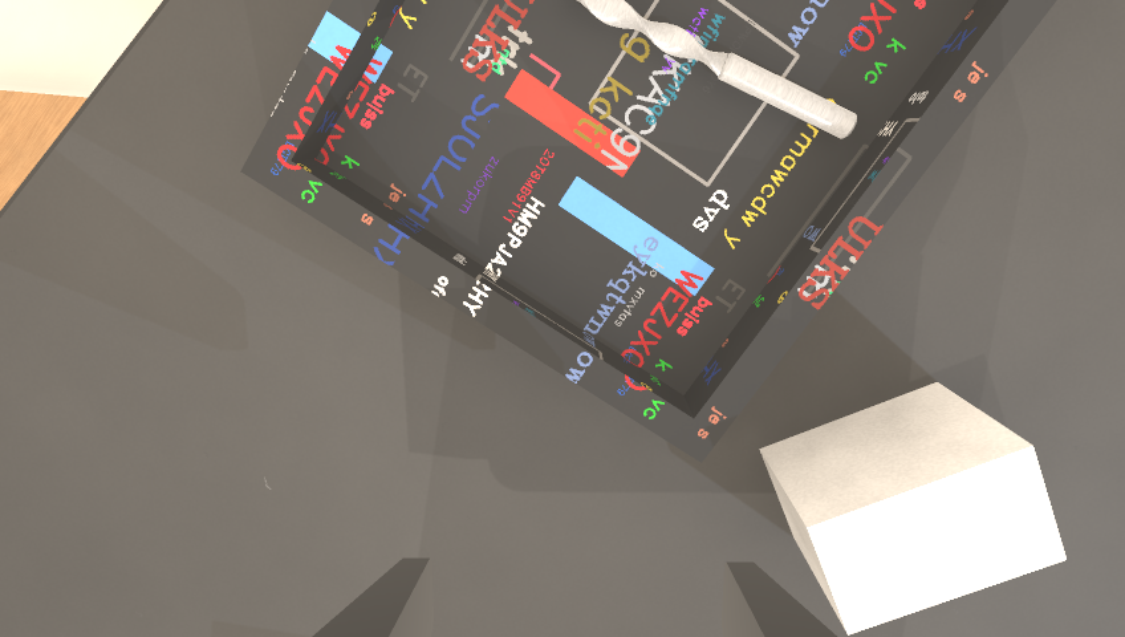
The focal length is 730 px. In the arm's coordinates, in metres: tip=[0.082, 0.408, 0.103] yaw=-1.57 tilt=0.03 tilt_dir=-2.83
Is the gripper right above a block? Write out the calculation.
Block: at (913, 504)
Going straight down, the gripper lands at: (575, 463)
Gap right in the image ≈ 0.067 m
Gap up in the image ≈ 0.009 m, after correcting for the viewing angle (in raw pixels, the point is below the landing spot)
Image right, in the arm's axes = (cos(yaw), sin(yaw)) = (cos(-1.57), sin(-1.57)) = (0.001, -1.000)
Image up, in the arm's axes = (-sin(yaw), cos(yaw)) = (1.000, 0.001)
Move = gap right × image right + gap up × image up = 0.067 × (0.001, -1.000) + 0.009 × (1.000, 0.001) = (0.009, -0.067) m
Goal = tip + move = (0.082, 0.408) + (0.009, -0.067) = (0.091, 0.341) m
Distance to move = √(0.009² + (-0.067)²) = 0.068 m
Lined up (within 0.02 m)? 0.068 ≥ 0.02, so no
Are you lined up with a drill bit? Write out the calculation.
Drill bit: at (731, 69)
Going straight down, the gripper lands at: (575, 463)
Gap right in the image ≈ 0.033 m
Gap up in the image ≈ 0.094 m
Image right, in the arm's axes = (cos(yaw), sin(yaw)) = (cos(-1.57), sin(-1.57)) = (0.001, -1.000)
Image up, in the arm's axes = (-sin(yaw), cos(yaw)) = (1.000, 0.001)
Move = gap right × image right + gap up × image up = 0.033 × (0.001, -1.000) + 0.094 × (1.000, 0.001) = (0.094, -0.033) m
Goal = tip + move = (0.082, 0.408) + (0.094, -0.033) = (0.176, 0.375) m
Distance to move = √(0.094² + (-0.033)²) = 0.100 m
Lined up (within 0.02 m)? 0.100 ≥ 0.02, so no
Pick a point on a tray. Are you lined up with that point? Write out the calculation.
Tray: at (628, 171)
Going straight down, the gripper lands at: (575, 463)
Gap right in the image ≈ 0.012 m
Gap up in the image ≈ 0.073 m
Image right, in the arm's axes = (cos(yaw), sin(yaw)) = (cos(-1.57), sin(-1.57)) = (0.001, -1.000)
Image up, in the arm's axes = (-sin(yaw), cos(yaw)) = (1.000, 0.001)
Move = gap right × image right + gap up × image up = 0.012 × (0.001, -1.000) + 0.073 × (1.000, 0.001) = (0.073, -0.012) m
Goal = tip + move = (0.082, 0.408) + (0.073, -0.012) = (0.155, 0.396) m
Distance to move = √(0.073² + (-0.012)²) = 0.074 m
Lined up (within 0.02 m)? 0.074 ≥ 0.02, so no
